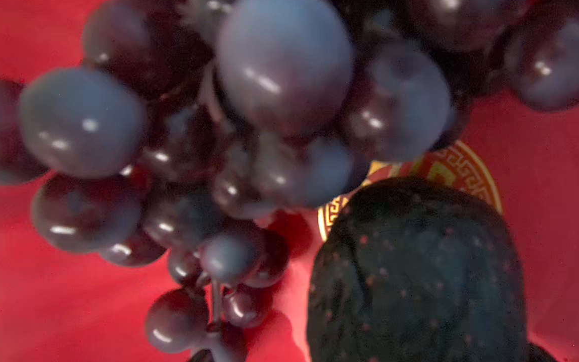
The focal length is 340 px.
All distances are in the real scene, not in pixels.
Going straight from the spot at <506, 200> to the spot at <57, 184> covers 108 mm.
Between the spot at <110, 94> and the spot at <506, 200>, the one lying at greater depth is the spot at <506, 200>.
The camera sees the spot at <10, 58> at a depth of 111 mm.
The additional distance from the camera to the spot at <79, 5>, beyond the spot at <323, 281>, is 29 mm.
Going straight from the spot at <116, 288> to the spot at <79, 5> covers 84 mm.
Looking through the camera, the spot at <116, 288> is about 134 mm away.
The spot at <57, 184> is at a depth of 80 mm.
